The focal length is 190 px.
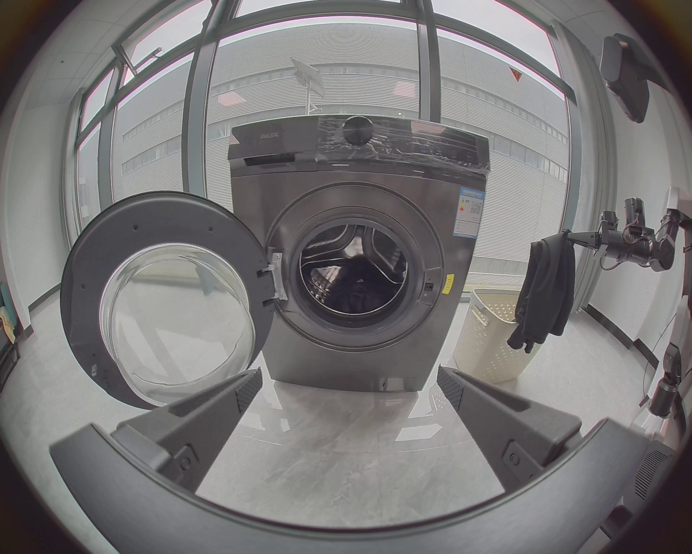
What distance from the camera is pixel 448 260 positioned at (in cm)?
39.9

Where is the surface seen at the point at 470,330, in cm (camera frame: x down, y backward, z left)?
(21.1, -64.1, -49.5)

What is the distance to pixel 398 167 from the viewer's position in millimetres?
326

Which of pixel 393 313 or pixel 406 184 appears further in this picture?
pixel 393 313

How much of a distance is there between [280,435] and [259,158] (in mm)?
755

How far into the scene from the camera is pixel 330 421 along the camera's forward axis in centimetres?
52.2

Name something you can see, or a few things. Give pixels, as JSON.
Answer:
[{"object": "drum", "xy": [353, 270]}, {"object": "hanging garment", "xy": [548, 289]}]

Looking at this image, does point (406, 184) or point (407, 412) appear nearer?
point (406, 184)

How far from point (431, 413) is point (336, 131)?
857 millimetres

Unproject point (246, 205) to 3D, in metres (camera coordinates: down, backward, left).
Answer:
(-0.157, -0.365, 0.216)

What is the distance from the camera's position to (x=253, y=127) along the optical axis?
0.303 m

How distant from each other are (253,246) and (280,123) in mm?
260

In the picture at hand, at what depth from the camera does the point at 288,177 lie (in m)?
0.349

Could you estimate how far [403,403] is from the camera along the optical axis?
1.903ft

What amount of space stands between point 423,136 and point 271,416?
875 millimetres

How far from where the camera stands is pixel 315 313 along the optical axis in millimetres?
502

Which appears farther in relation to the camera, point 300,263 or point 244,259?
point 300,263

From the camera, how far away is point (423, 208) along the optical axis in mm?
360
